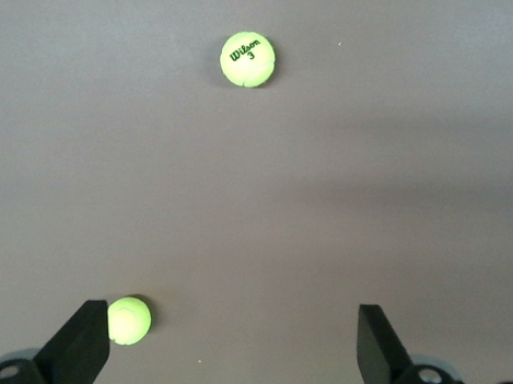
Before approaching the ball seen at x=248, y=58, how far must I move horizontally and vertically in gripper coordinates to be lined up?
Left by 0.5 centimeters / up by 16.4 centimeters.
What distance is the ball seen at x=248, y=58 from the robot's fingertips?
40.3 centimeters.
